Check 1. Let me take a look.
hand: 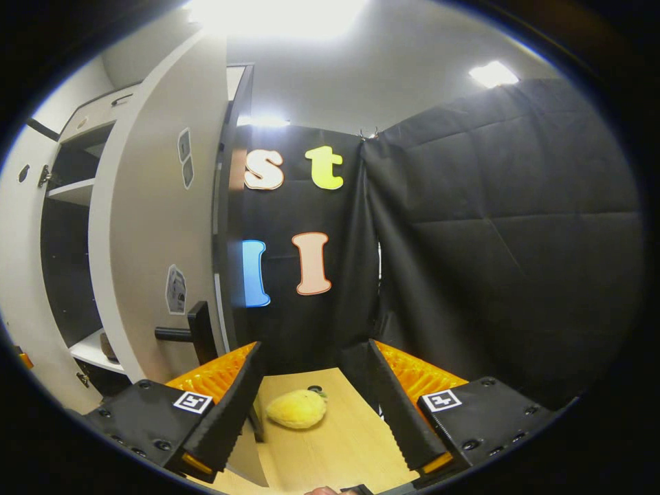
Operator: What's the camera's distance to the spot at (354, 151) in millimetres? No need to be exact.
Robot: It's roughly 1154 millimetres from the lens.
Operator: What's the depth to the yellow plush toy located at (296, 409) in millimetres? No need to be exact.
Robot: I'd estimate 441 millimetres.
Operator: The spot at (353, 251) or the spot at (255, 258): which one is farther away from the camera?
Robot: That's the spot at (353, 251).
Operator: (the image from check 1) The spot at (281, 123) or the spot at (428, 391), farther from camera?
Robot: The more distant is the spot at (281, 123).
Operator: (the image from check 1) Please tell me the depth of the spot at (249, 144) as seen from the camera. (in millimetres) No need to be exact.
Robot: Roughly 899 millimetres.
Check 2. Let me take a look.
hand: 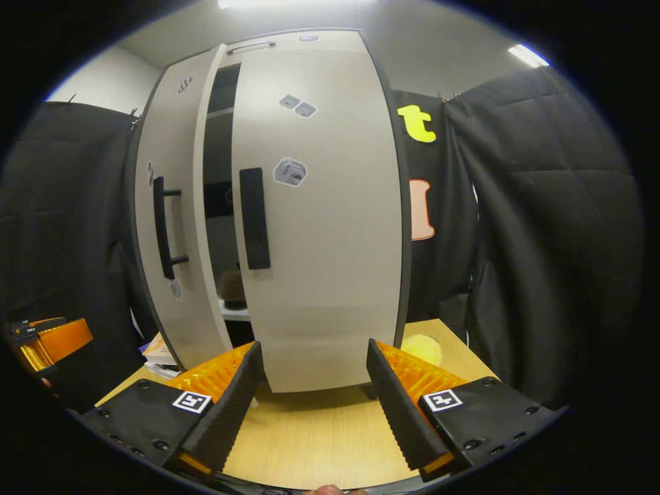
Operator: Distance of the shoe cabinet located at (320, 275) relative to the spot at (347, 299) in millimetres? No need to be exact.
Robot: Roughly 61 millimetres.
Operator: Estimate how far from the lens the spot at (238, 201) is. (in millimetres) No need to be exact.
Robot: 268 millimetres, roughly.
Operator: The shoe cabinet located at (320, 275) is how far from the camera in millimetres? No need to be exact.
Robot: I'd say 308 millimetres.
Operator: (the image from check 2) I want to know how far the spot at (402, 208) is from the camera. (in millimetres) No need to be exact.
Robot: That's 318 millimetres.
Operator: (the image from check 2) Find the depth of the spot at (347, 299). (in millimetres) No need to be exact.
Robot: About 322 millimetres from the camera.
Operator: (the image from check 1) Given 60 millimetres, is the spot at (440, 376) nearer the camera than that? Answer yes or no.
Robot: No.
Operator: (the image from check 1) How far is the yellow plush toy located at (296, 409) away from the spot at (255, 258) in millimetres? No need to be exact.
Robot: The distance is about 615 millimetres.
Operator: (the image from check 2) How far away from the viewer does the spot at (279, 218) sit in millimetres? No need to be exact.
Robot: It's 285 millimetres away.
